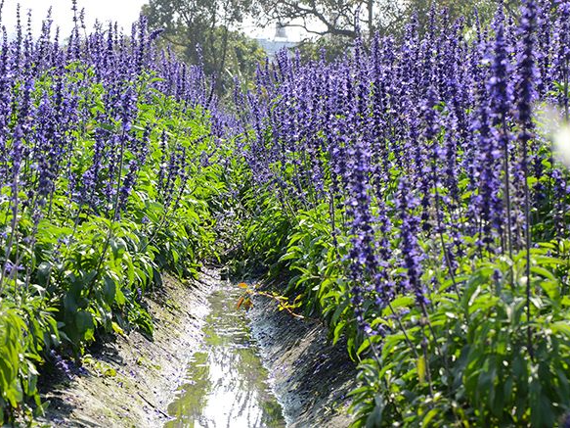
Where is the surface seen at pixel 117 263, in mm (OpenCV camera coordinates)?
(-1466, 437, 7185)

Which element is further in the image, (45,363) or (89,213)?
(89,213)

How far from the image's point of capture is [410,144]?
7207 mm

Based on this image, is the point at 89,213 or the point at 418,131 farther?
the point at 89,213

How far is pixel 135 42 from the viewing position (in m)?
13.6

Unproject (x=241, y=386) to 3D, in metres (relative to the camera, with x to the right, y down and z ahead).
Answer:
(-0.47, 1.82, 8.65)

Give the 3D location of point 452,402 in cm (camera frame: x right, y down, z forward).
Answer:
(83, 93, 403)

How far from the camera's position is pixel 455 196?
5.56 m

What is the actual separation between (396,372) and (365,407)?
28 cm

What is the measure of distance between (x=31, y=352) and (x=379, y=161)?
386 centimetres

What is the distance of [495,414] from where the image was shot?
12.7 feet

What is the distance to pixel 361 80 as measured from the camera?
423 inches

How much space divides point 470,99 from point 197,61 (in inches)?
1961

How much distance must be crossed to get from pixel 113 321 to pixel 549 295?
497 centimetres

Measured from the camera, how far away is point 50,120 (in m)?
6.69

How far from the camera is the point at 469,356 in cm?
401

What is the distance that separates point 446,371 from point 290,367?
439 cm

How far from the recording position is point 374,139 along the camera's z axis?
8232mm

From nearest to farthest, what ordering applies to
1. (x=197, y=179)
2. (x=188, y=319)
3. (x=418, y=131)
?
(x=418, y=131), (x=188, y=319), (x=197, y=179)

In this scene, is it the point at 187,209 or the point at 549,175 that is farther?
the point at 187,209

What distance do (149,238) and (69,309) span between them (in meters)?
3.16

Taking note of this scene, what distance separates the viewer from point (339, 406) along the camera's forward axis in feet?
21.4

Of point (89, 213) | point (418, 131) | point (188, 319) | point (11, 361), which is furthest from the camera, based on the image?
point (188, 319)
